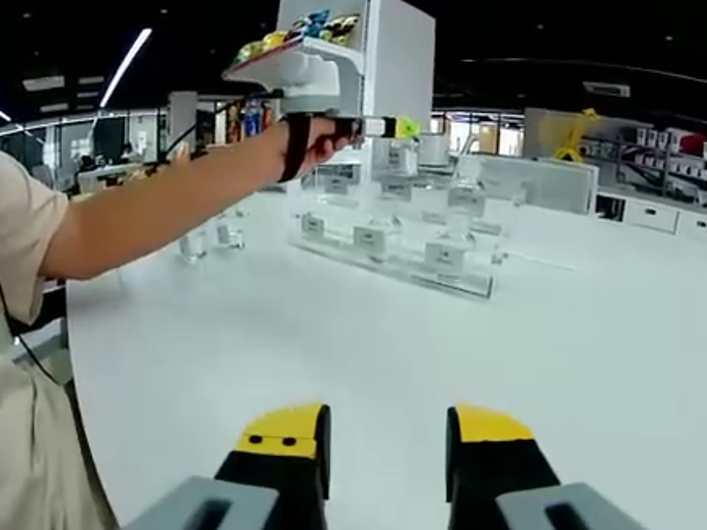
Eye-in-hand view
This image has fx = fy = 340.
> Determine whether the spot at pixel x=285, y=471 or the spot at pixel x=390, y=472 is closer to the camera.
spot at pixel x=285, y=471
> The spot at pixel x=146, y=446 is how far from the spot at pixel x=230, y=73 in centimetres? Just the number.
162.9
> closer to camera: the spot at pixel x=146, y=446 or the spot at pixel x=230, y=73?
spot at pixel x=146, y=446
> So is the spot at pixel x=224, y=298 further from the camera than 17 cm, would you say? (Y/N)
Y
